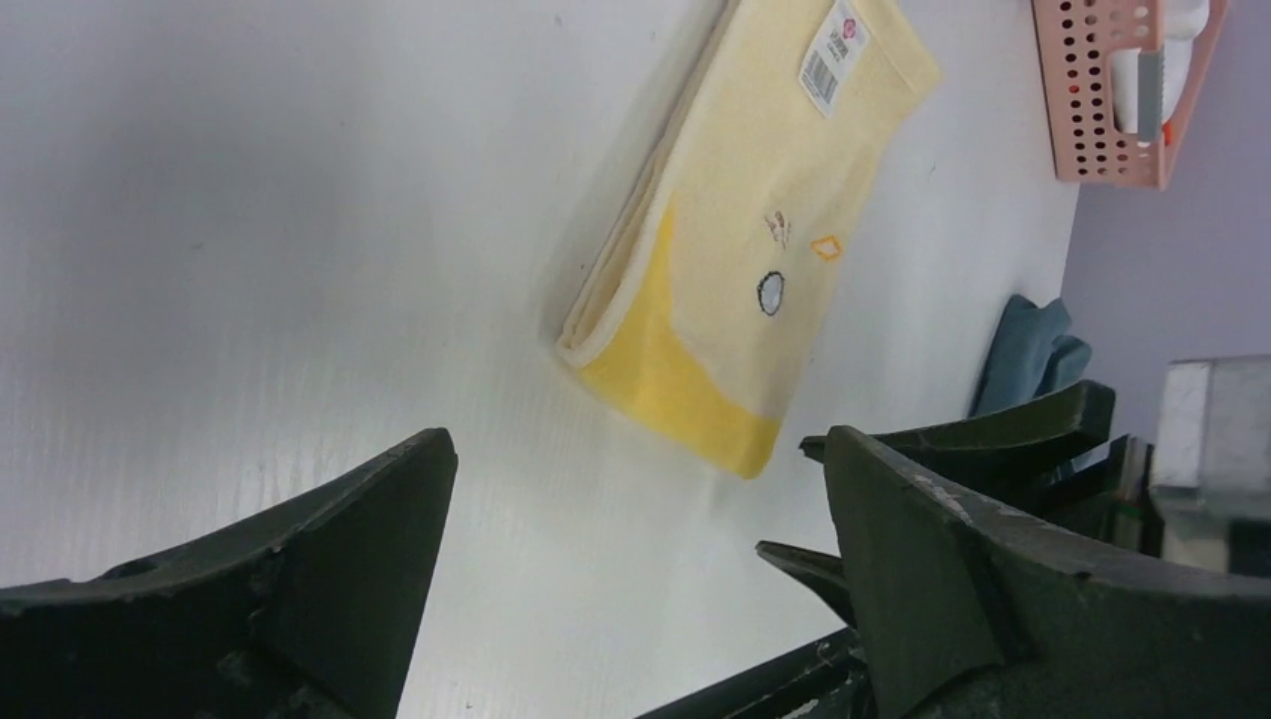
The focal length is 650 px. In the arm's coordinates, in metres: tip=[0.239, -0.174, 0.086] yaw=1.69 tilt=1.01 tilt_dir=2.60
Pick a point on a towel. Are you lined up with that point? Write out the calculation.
Towel: at (735, 255)
Going straight down, the gripper lands at: (465, 394)
Gap right in the image ~ 0.118 m
Gap up in the image ~ 0.043 m
Image right, in the arm's axes = (cos(yaw), sin(yaw)) = (cos(1.69), sin(1.69)) = (-0.119, 0.993)
Image up, in the arm's axes = (-sin(yaw), cos(yaw)) = (-0.993, -0.119)
Move = gap right * image right + gap up * image up = 0.118 * (-0.119, 0.993) + 0.043 * (-0.993, -0.119) = (-0.057, 0.112) m
Target = tip + move = (0.239, -0.174) + (-0.057, 0.112) = (0.182, -0.062) m
Distance to move = sqrt((-0.057)**2 + 0.112**2) = 0.126 m
Lined up (within 0.02 m)? 0.126 >= 0.02, so no
